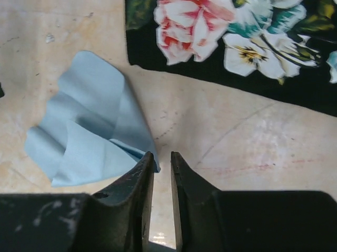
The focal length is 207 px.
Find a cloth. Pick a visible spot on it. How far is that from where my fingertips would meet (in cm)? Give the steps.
Where the fingertips would meet: at (163, 155), depth ≈ 14.9 cm
Cloth: at (89, 126), depth ≈ 17.9 cm
Ahead = object depth - fingertip depth = 17.9 - 14.9 = 3.0 cm
Right of the fingertips ≈ -6.5 cm
Down from the fingertips ≈ -2.1 cm
Total distance = sqrt(ahead^2 + right^2 + down^2) = sqrt(3.0^2 + (-6.5)^2 + (-2.1)^2) = 7.5 cm
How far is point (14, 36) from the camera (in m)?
0.186
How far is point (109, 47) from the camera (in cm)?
17.0
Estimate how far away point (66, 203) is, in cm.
3.3
